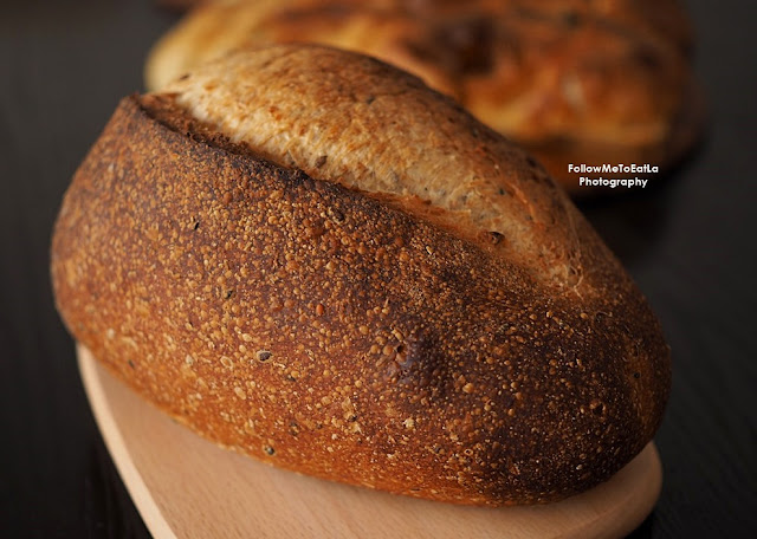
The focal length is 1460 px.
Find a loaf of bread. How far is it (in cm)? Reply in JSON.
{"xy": [355, 286], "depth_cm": 48.5}
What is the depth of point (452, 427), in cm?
47.9
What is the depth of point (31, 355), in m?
0.648
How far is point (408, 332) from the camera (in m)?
0.479
